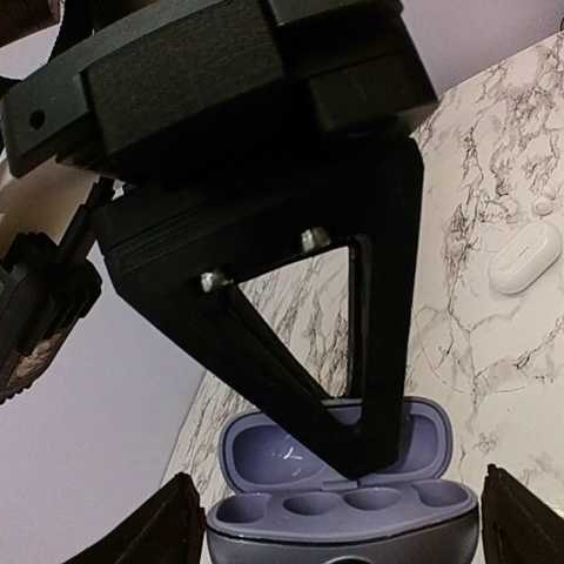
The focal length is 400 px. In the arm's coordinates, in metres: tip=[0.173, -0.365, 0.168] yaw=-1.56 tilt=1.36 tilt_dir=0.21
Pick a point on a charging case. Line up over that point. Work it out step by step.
Charging case: at (296, 511)
Spot straight below the gripper: (340, 496)
Gap right in the image ≈ -0.001 m
Gap up in the image ≈ -0.007 m
Image right, in the arm's axes = (cos(yaw), sin(yaw)) = (cos(-1.56), sin(-1.56)) = (0.011, -1.000)
Image up, in the arm's axes = (-sin(yaw), cos(yaw)) = (1.000, 0.011)
Move = gap right × image right + gap up × image up = -0.001 × (0.011, -1.000) + (-0.007) × (1.000, 0.011) = (-0.007, 0.001) m
Target = tip + move = (0.173, -0.365) + (-0.007, 0.001) = (0.166, -0.364) m
Distance to move = √((-0.007)² + 0.001²) = 0.007 m
Lined up already (within 0.02 m)? 0.007 < 0.02, so yes
